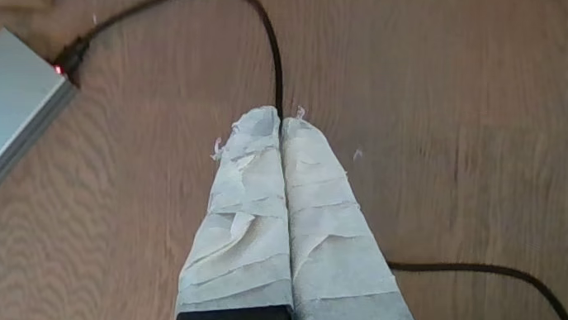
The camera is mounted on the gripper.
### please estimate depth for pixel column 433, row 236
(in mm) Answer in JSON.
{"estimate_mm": 642}

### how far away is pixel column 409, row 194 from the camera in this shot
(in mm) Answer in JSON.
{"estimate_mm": 645}

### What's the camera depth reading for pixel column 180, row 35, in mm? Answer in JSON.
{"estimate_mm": 644}

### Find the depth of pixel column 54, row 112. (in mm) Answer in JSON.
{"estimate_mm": 604}

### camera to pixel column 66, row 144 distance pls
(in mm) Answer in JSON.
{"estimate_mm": 616}

